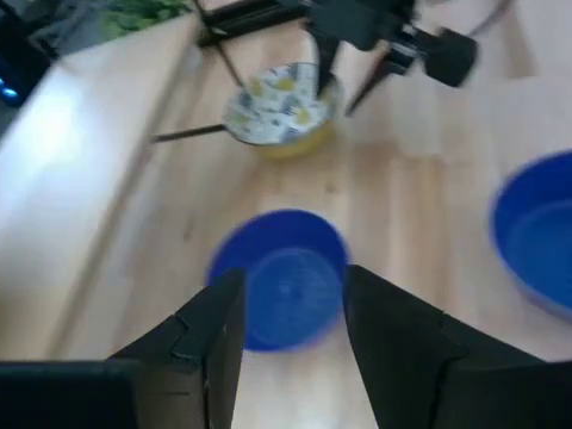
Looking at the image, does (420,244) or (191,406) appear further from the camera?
(420,244)

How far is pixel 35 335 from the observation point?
0.702ft

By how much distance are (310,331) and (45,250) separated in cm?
20.6

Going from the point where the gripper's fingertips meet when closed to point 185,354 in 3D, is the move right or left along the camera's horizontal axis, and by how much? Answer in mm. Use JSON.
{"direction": "left", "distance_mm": 19}

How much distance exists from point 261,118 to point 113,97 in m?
0.17

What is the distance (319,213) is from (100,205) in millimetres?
199

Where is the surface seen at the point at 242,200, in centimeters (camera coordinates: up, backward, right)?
(1.5, -42.4, -4.9)

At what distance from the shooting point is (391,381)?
7.8 centimetres

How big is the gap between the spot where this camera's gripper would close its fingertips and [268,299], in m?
0.24

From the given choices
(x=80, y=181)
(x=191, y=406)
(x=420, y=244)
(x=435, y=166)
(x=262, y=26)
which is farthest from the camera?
(x=262, y=26)

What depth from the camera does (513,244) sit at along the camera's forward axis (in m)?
0.30

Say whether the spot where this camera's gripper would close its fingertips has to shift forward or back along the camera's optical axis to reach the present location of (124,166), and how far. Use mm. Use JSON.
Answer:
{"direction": "forward", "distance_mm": 170}

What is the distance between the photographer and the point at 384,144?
15.71 inches

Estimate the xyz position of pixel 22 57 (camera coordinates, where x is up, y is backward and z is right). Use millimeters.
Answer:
(1167, -2741, -1966)

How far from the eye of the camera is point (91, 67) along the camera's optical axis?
1.309 feet

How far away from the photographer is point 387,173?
37.7 centimetres

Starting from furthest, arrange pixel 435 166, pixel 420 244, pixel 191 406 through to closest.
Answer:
1. pixel 435 166
2. pixel 420 244
3. pixel 191 406

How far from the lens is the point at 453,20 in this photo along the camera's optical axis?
46.4cm

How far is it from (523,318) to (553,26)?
312 mm

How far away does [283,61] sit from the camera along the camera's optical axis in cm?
54.7

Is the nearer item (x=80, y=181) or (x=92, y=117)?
(x=80, y=181)

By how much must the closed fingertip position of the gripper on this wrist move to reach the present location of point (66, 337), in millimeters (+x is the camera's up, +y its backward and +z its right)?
(-50, -101, -129)

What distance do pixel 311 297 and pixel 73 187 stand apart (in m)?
0.21

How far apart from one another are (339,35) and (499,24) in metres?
0.24

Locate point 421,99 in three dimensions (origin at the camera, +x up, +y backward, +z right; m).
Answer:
(0.121, -0.415, 0.142)

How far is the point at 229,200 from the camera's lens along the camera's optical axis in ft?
1.42

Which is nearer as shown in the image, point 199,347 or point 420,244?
point 199,347
